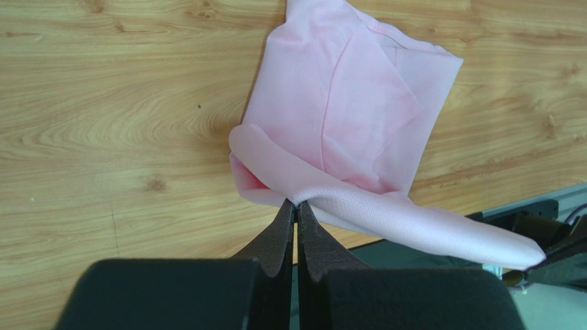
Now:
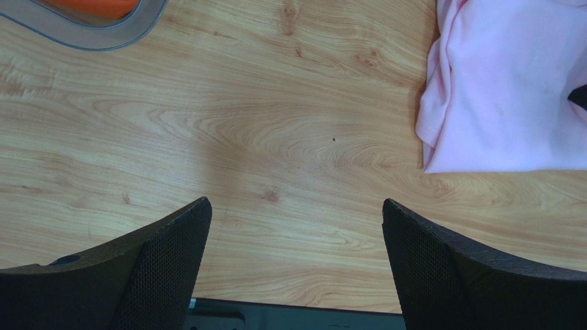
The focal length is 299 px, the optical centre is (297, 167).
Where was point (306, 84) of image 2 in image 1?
[144, 59]
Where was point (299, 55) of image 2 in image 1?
[121, 30]
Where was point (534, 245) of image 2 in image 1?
[448, 142]
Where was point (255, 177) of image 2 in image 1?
[129, 172]
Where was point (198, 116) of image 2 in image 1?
[33, 130]
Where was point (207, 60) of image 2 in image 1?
[15, 67]
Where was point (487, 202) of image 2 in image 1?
hidden
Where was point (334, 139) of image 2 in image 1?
[199, 106]
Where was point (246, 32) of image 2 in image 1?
[46, 23]
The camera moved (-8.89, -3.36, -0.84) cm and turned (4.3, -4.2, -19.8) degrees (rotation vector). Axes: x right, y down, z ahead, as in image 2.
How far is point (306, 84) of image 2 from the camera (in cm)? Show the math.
Match in image 1: (144, 59)
Lens distortion: small
Without the rotation = (144, 59) rotated by (-4.3, 4.2, 19.8) degrees = (213, 47)
Shift in x = 213 - 306 = -93 px
Pixels from centre = 213 - 297 = -84 px
Depth = (focal length * move right - pixels from centre * move ahead) / shift = (299 * (-8.89) - (-84) * (-0.84)) / (-93) = (-2658.11 - 70.56) / (-93) = -2728.67 / (-93) = 29.3 cm
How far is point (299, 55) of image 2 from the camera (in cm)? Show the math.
Match in image 1: (121, 30)
Lens distortion: small
Without the rotation = (121, 30) rotated by (-4.3, 4.2, 19.8) degrees = (203, 16)
Shift in x = 203 - 299 = -96 px
Pixels from centre = 203 - 297 = -94 px
Depth = (focal length * move right - pixels from centre * move ahead) / shift = (299 * (-8.89) - (-94) * (-0.84)) / (-96) = (-2658.11 - 78.96) / (-96) = -2737.07 / (-96) = 28.5 cm
